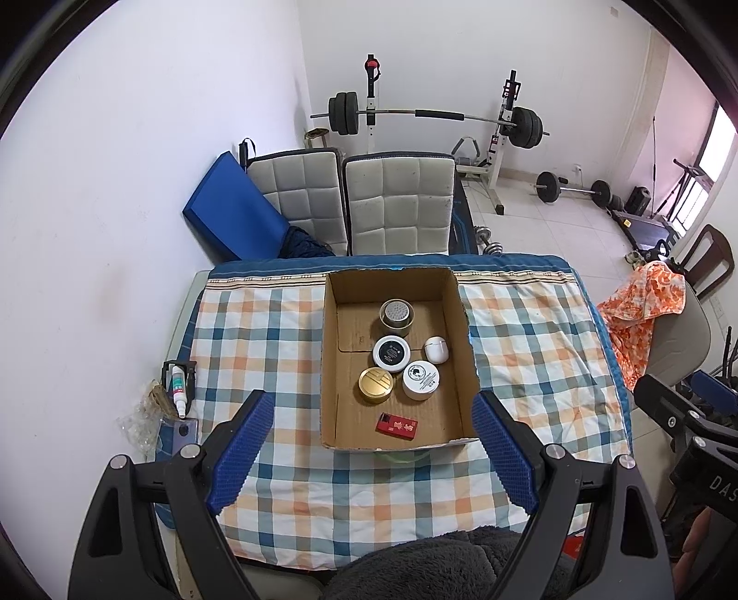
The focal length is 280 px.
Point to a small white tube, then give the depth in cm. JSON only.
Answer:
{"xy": [178, 389], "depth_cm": 52.0}

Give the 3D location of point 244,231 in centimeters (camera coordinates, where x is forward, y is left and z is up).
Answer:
(89.6, 44.8, 28.5)

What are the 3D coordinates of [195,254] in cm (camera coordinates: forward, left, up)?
(75.5, 55.6, 18.5)

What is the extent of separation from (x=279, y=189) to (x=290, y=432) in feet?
3.018

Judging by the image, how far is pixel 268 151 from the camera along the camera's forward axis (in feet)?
3.938

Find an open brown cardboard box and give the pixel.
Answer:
(330, 351)

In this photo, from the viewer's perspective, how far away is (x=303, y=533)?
1.275ft

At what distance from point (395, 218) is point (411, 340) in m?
0.607

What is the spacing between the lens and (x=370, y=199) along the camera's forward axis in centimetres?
95.9

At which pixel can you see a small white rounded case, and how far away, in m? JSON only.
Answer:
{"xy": [436, 350], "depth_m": 0.559}

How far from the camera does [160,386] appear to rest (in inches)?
20.87

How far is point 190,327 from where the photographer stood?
2.062 ft

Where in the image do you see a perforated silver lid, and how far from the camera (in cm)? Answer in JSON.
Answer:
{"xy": [395, 317], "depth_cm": 56.0}

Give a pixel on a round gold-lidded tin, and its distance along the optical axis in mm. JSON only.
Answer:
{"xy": [376, 384], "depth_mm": 517}

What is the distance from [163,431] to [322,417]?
1.415 feet

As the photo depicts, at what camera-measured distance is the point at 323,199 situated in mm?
1051

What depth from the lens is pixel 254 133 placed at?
3.350 feet

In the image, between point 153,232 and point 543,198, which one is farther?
point 543,198

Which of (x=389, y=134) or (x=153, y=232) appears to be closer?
(x=153, y=232)

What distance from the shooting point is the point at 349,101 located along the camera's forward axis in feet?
4.770

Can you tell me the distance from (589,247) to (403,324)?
2193 mm

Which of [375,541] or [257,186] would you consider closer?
[375,541]

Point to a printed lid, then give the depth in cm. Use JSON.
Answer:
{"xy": [420, 380], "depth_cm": 50.8}
